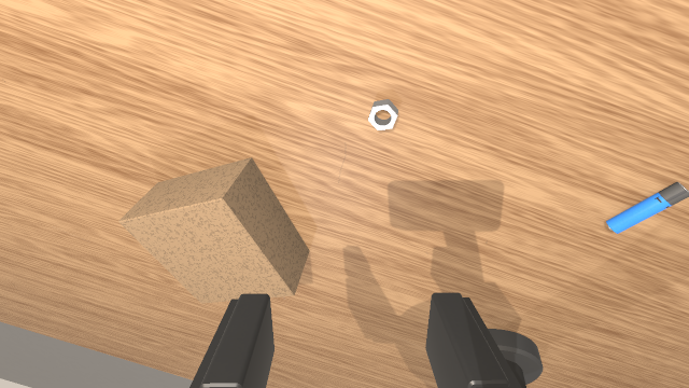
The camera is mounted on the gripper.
Determine the left-right offset of the box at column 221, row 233 from the fingertips.
=> The side offset from the fingertips to the box works out to 8.7 centimetres to the left.
how far is the battery away from the gripper tips
=> Distance from the fingertips to the battery: 21.9 centimetres.
Relative to the gripper, is the nut on the left? (yes/no)
=> no
Shift the hand to face the point at column 10, row 77: how much over and up or down?
=> To face the point at column 10, row 77 head-on, the hand should translate 24.5 centimetres to the left and 7.2 centimetres up.
